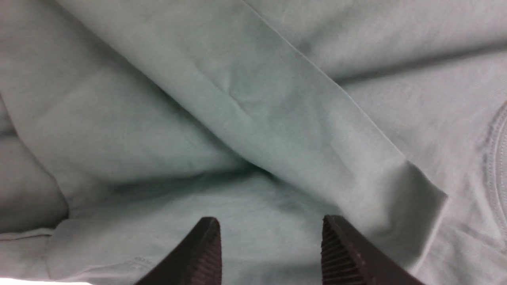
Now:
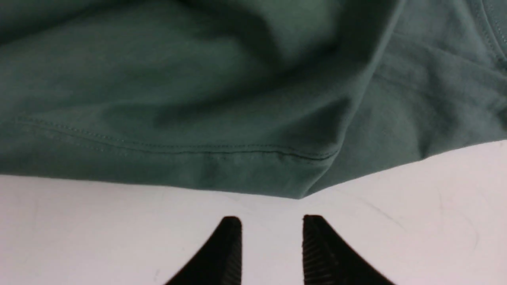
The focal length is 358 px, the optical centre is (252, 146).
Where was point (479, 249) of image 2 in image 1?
out of view
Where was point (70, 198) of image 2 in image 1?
out of view
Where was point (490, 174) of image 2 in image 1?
out of view
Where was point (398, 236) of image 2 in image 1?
out of view
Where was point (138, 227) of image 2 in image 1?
out of view
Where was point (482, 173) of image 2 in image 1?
out of view
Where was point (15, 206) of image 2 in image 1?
out of view
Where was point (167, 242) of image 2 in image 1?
out of view
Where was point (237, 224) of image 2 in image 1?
on the gripper
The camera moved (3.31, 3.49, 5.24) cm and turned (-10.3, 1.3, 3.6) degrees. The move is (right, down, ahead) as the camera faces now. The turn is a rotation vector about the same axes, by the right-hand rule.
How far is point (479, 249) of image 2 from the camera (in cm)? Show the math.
In image 1: out of view, so can't triangulate
Depth by eye ≈ 24.1 cm
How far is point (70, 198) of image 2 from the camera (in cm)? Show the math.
In image 1: out of view, so can't triangulate
Depth by eye ≈ 19.5 cm
